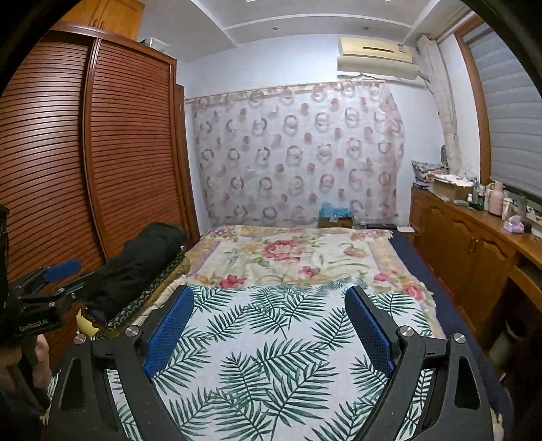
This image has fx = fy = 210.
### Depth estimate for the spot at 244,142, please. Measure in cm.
about 207.4 cm

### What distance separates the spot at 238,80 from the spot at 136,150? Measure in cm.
about 155.5 cm

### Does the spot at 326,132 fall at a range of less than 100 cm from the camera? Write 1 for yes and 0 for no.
0

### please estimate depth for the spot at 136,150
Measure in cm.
about 86.5 cm

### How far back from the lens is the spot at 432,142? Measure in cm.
about 167.5 cm

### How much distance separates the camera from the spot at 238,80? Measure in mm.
about 1817 mm

